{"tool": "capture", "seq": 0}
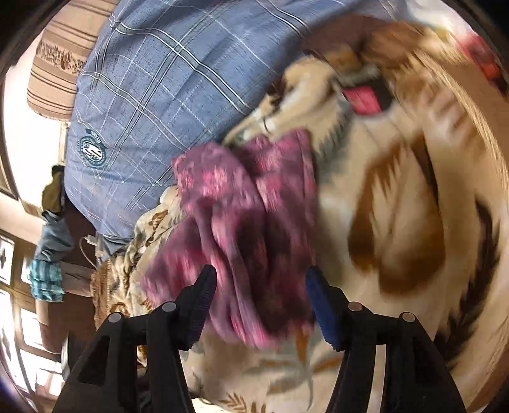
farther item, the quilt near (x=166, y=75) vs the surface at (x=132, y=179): The surface at (x=132, y=179).
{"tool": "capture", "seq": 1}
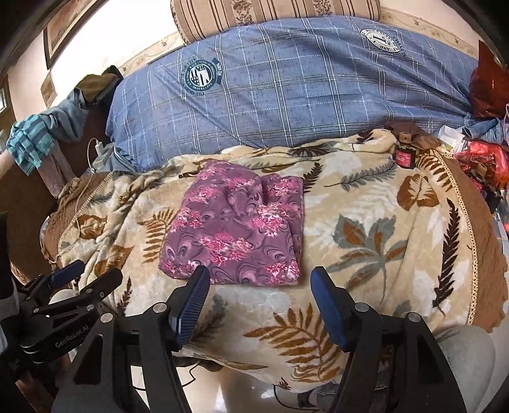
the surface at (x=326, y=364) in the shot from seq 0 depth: 5.2 inches.
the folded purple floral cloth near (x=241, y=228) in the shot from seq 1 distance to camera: 11.0 inches.
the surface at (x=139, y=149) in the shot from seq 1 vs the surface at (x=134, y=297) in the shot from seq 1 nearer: The surface at (x=134, y=297) in the shot from seq 1.
